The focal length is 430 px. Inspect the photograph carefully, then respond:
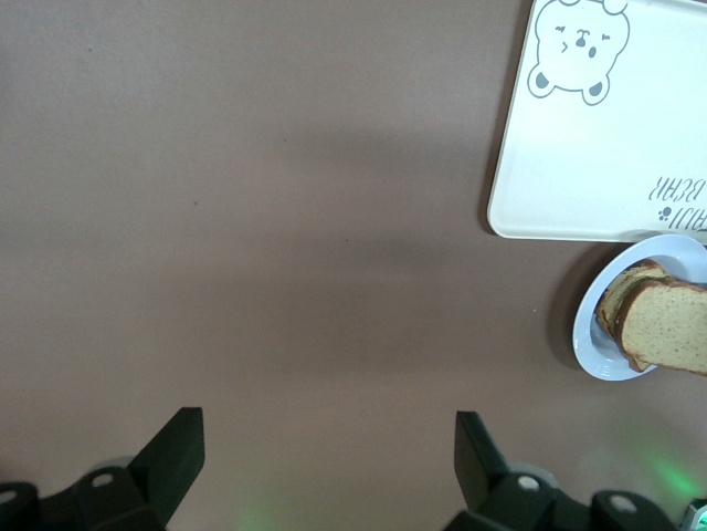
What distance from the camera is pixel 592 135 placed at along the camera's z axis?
48.6 cm

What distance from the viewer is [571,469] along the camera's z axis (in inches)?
28.02

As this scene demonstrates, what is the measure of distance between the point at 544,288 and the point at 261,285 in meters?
0.358

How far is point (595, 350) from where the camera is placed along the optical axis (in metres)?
0.584

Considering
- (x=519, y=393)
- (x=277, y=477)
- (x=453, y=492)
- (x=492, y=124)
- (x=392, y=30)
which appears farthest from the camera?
(x=453, y=492)

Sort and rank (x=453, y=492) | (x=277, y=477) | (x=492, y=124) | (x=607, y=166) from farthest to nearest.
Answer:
(x=453, y=492) → (x=277, y=477) → (x=607, y=166) → (x=492, y=124)

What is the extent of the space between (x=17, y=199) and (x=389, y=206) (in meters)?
0.346

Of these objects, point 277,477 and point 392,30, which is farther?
point 277,477

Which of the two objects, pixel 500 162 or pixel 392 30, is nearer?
pixel 392 30

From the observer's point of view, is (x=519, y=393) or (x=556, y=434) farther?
(x=556, y=434)

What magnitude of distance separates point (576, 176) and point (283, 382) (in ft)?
1.388

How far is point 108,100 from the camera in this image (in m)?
0.364

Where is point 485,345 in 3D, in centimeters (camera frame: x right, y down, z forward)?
(17.0, 9.9, 56.5)

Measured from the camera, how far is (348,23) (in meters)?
0.386

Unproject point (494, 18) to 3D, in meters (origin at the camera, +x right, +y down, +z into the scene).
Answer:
(0.134, -0.246, 0.415)

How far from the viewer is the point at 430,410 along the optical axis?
1.919 ft

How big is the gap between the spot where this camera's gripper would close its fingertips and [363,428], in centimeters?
43.0

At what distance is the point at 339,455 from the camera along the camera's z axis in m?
0.575

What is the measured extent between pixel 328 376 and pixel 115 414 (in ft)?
0.793

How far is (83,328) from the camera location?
430 mm

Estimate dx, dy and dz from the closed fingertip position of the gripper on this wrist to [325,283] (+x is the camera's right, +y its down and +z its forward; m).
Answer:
(-0.025, -0.047, 0.312)

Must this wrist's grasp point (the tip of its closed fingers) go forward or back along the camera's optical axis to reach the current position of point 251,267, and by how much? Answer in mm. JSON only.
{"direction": "forward", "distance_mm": 285}

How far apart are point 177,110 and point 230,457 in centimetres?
40.7

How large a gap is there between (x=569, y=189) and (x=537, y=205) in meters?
0.044

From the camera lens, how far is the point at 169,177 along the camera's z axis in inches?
15.66

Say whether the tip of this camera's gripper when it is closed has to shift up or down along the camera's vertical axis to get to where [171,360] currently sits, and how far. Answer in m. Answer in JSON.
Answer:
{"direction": "down", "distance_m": 0.036}

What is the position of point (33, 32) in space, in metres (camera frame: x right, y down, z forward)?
(-0.255, -0.187, 0.336)
